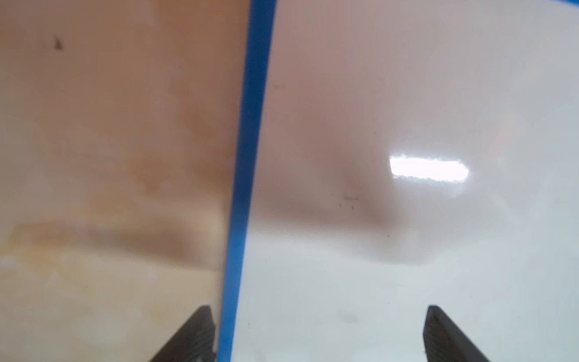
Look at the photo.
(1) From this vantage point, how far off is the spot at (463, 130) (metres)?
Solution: around 0.084 metres
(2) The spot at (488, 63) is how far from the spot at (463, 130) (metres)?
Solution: around 0.019 metres
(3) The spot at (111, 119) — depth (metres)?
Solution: around 0.085 metres
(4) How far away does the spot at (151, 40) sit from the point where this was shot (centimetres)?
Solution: around 7.3 centimetres
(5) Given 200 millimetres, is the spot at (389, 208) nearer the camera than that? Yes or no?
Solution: yes
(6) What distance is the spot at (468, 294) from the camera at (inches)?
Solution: around 4.9 inches
